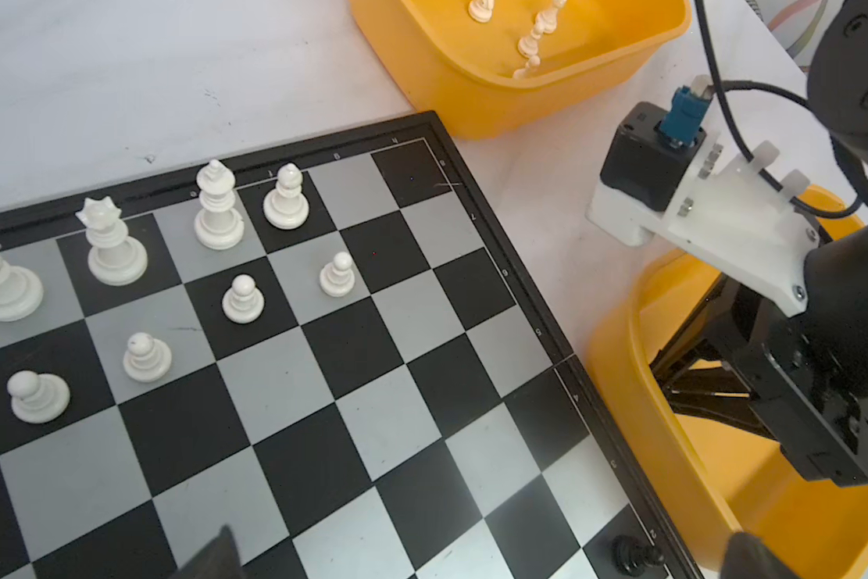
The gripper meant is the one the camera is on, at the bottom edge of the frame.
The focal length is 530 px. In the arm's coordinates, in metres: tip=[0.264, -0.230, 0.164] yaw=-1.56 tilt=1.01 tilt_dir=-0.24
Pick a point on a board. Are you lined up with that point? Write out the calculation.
Board: at (391, 430)
Going straight down, the gripper lands at: (350, 573)
Offset right in the picture ≈ 0.012 m
Offset up in the picture ≈ 0.052 m
Picture right, in the arm's axes = (cos(yaw), sin(yaw)) = (cos(-1.56), sin(-1.56)) = (0.011, -1.000)
Picture up, in the arm's axes = (-sin(yaw), cos(yaw)) = (1.000, 0.011)
Move = offset right × picture right + offset up × picture up = 0.012 × (0.011, -1.000) + 0.052 × (1.000, 0.011) = (0.052, -0.011) m
New position = tip + move = (0.264, -0.230) + (0.052, -0.011) = (0.316, -0.241) m
Length of the move = √(0.052² + (-0.011)²) = 0.053 m
Lined up (within 0.02 m)? 0.053 ≥ 0.02, so no
